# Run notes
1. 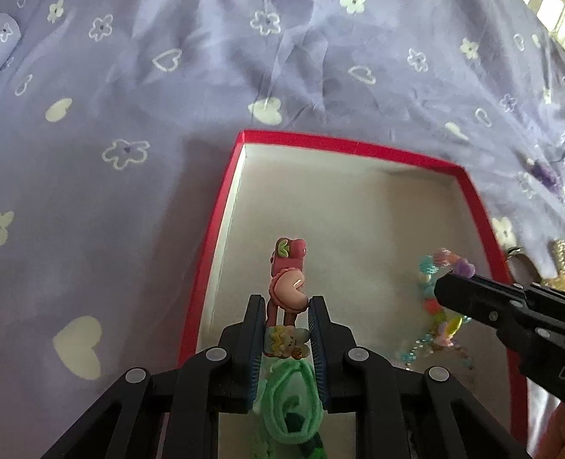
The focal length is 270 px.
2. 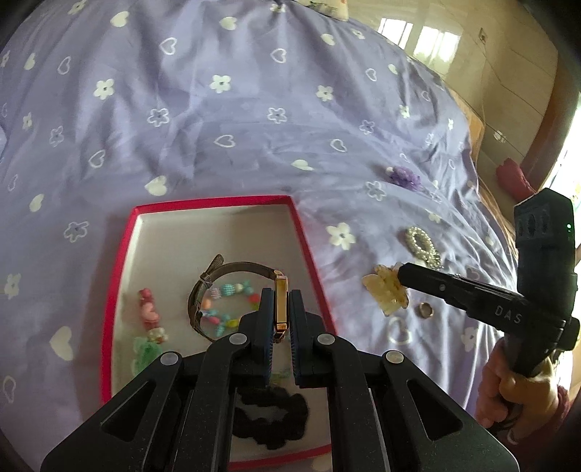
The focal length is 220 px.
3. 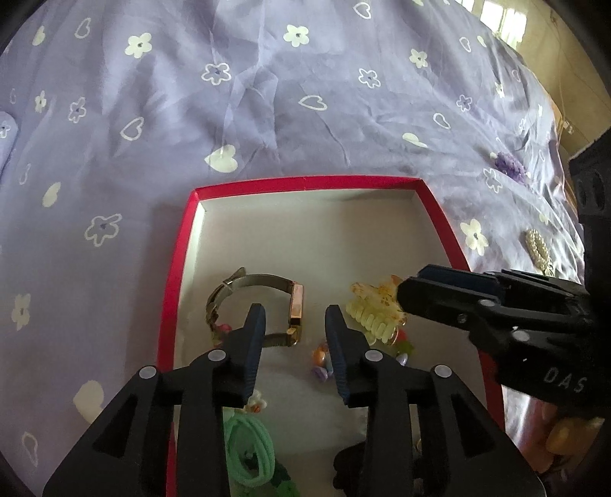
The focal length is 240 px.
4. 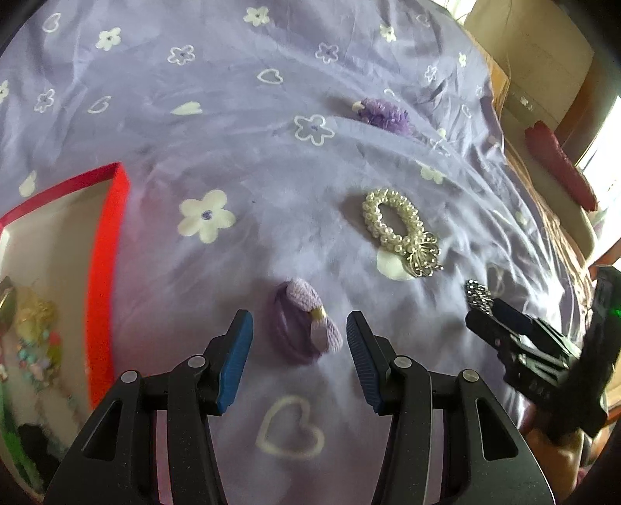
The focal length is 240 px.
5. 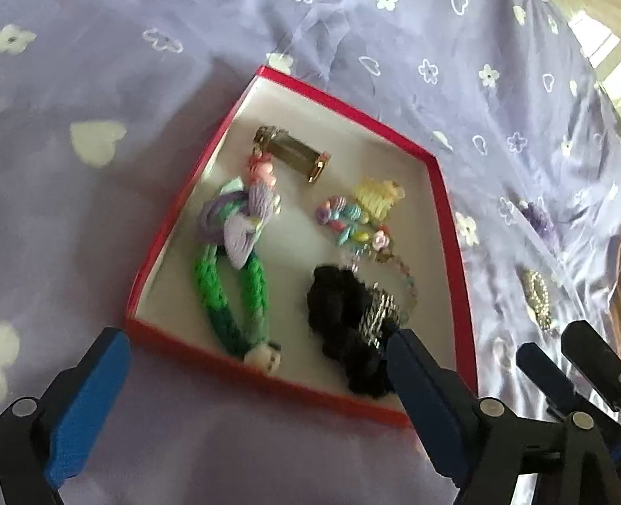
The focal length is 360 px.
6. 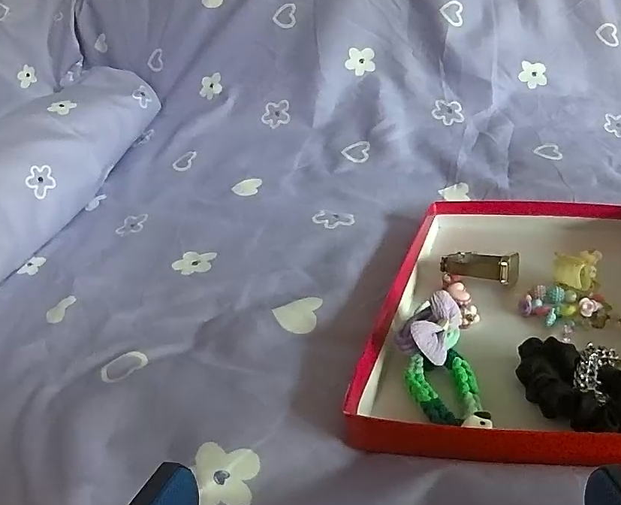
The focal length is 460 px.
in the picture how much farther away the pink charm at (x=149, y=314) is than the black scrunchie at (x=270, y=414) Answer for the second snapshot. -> approximately 4.4 centimeters
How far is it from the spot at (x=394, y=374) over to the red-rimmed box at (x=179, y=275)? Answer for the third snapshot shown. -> approximately 14.3 centimeters
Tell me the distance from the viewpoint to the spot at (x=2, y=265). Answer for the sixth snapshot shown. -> approximately 45.9 centimeters
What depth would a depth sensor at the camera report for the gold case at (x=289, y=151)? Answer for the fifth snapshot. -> approximately 26.1 centimeters
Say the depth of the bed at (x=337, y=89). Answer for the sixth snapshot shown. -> approximately 62.0 centimeters
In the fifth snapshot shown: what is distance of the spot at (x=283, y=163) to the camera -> approximately 28.0 centimeters
